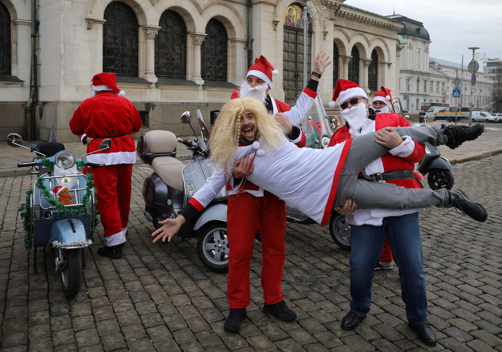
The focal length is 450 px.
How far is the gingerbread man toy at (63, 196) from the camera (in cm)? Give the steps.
Edges: (55, 186), (73, 204)
Actual span ≈ 21.9 cm
Span in pixels = √((73 − 55)² + (204 − 186)²) = 25 px
Depth = focal length × actual span ÷ span in pixels = 450 × 21.9 ÷ 25 = 394.2 cm
